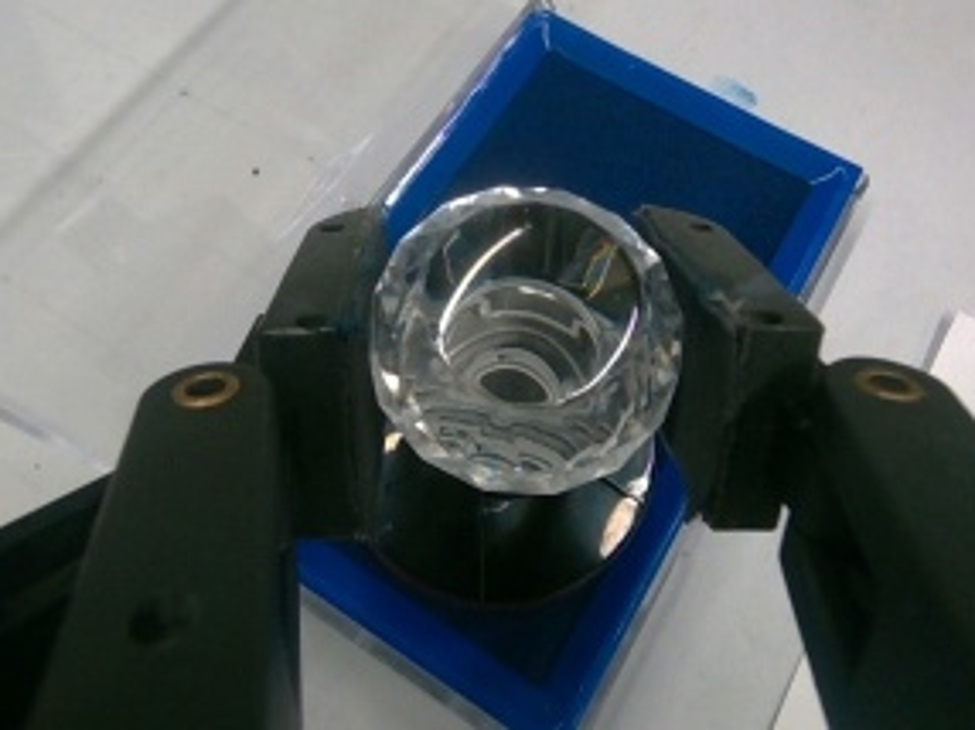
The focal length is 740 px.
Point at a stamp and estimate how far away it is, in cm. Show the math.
Position in the image: (526, 349)
Opposite edges: (512, 494), (537, 188)
Apparent span = sqrt((537 - 512)^2 + (494 - 188)^2) = 307 px
True span: about 4.0 cm
Distance from the camera = focal length * true span / apparent span = 740 * 4.0 / 307 = 9.6 cm
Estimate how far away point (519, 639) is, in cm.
12.5
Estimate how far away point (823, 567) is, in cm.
7.5
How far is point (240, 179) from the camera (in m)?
0.174
